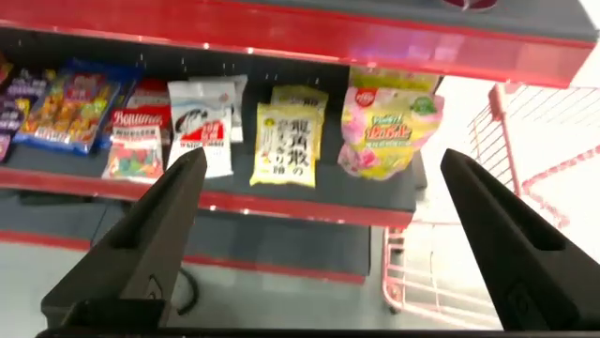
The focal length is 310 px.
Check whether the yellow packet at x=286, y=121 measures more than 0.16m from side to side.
No.
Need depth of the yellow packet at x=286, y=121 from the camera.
663mm.
